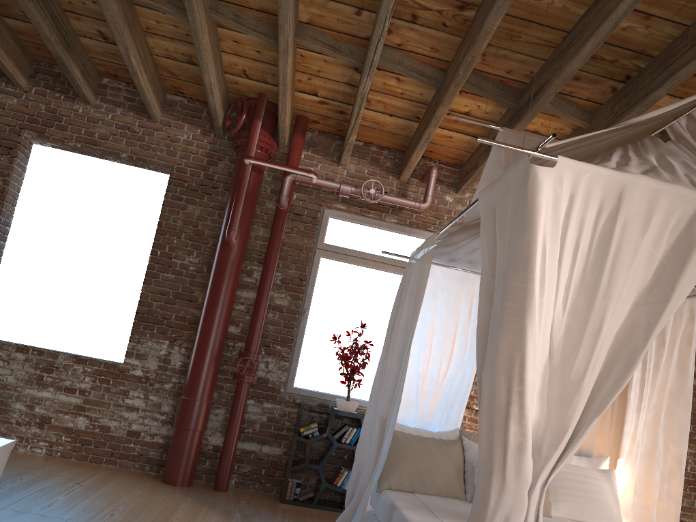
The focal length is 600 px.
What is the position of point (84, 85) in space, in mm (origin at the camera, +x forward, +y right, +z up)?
(5422, -2256, 1492)

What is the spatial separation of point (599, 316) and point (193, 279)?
13.4 feet

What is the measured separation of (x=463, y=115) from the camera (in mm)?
5017

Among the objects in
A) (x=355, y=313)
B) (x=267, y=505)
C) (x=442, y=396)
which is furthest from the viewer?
(x=355, y=313)

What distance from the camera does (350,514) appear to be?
12.4ft

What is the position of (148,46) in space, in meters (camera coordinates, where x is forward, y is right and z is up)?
(5.01, -1.58, 1.68)

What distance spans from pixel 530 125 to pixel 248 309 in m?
2.90

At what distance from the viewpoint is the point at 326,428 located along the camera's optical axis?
5.15m

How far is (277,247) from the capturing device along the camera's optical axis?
5.39m

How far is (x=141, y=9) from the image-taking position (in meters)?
4.57

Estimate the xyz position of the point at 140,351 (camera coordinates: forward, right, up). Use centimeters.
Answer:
(535, -183, -81)

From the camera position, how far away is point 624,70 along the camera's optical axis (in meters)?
4.02

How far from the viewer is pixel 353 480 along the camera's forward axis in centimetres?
411

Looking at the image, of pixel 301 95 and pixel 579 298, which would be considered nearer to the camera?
pixel 579 298

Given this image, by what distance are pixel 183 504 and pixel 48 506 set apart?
0.94 metres

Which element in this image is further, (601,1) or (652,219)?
(601,1)

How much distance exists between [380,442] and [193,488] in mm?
1972

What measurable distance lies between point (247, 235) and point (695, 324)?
359 cm

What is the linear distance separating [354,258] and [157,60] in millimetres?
2377

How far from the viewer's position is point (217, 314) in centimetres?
517

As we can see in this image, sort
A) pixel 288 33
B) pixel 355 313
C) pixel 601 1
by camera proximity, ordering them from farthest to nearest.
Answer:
pixel 355 313 → pixel 288 33 → pixel 601 1

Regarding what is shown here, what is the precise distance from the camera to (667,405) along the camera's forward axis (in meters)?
3.83

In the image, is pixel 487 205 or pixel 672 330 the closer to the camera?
pixel 487 205
